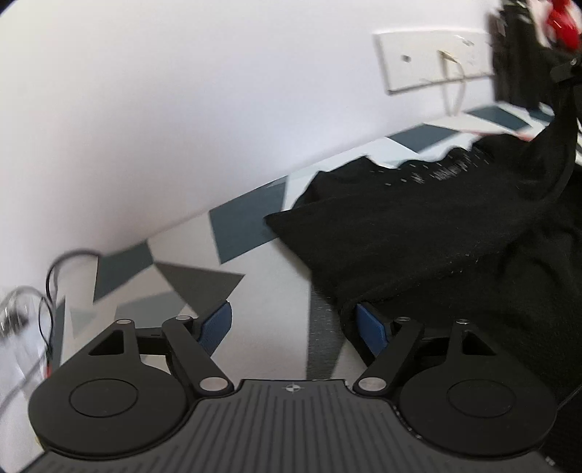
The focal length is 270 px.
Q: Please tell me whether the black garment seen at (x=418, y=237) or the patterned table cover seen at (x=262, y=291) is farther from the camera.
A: the patterned table cover
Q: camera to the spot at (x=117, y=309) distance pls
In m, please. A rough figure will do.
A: 0.24 m
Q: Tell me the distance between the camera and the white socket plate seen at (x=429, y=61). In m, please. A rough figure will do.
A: 0.32 m
